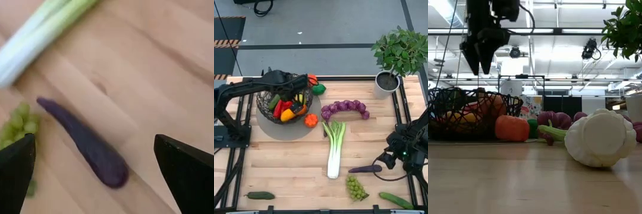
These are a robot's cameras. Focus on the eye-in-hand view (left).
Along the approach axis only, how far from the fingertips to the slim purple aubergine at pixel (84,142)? 11.2 cm more.
